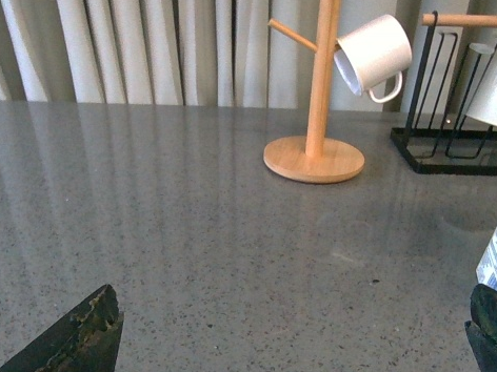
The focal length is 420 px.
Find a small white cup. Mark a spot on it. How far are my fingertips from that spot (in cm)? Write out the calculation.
Where the fingertips would meet: pixel (286, 291), depth: about 10.2 cm
Small white cup: pixel (373, 56), depth: about 45.2 cm
Ahead = object depth - fingertip depth = 45.2 - 10.2 = 35.0 cm
Right of the fingertips: about 12.5 cm
Down from the fingertips: about -18.0 cm
Total distance = sqrt(ahead^2 + right^2 + down^2) = sqrt(35.0^2 + 12.5^2 + (-18.0)^2) = 41.3 cm
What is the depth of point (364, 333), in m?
0.291
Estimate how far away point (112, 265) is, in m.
0.347
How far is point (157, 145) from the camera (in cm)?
58.3
